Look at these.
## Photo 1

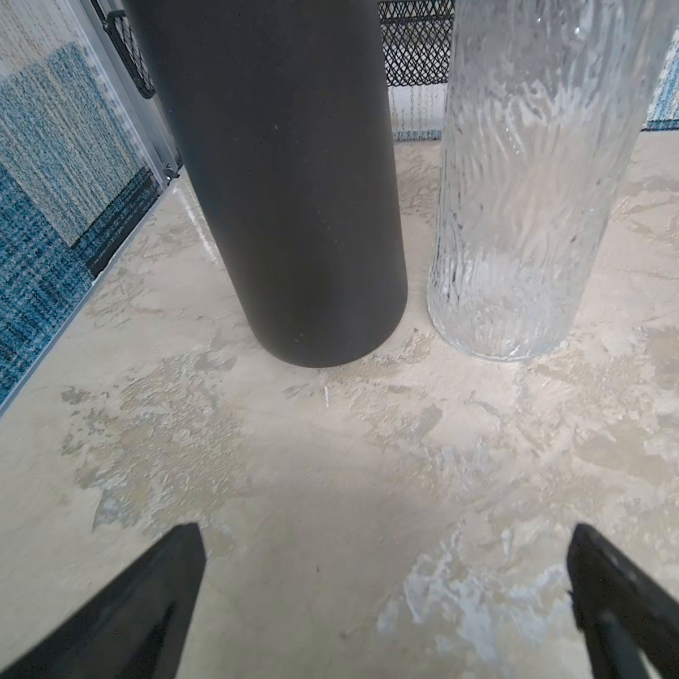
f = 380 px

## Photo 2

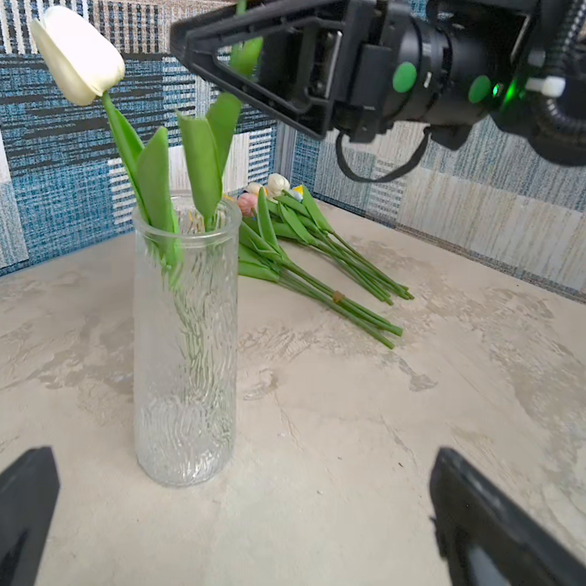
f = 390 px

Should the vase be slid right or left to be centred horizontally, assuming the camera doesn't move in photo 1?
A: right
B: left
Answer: B
